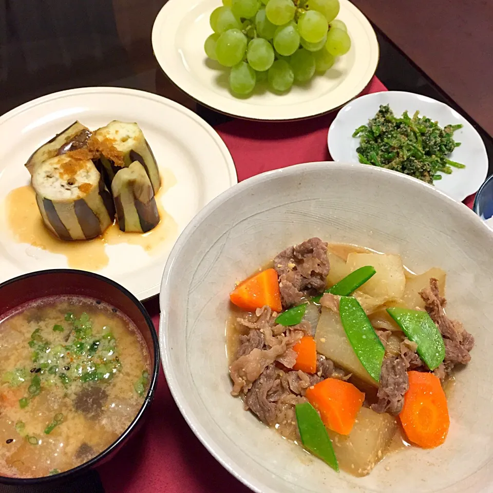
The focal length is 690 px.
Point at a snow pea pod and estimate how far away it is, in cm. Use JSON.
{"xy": [361, 335], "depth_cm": 39.9}
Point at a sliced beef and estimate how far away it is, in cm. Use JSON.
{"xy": [447, 327], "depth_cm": 41.3}
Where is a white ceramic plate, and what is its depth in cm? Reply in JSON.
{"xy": [427, 109], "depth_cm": 58.3}
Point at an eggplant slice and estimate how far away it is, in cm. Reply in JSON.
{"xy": [72, 197], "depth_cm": 48.4}
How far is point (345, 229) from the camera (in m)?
0.459
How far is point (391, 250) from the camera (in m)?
0.456
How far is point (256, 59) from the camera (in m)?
0.570
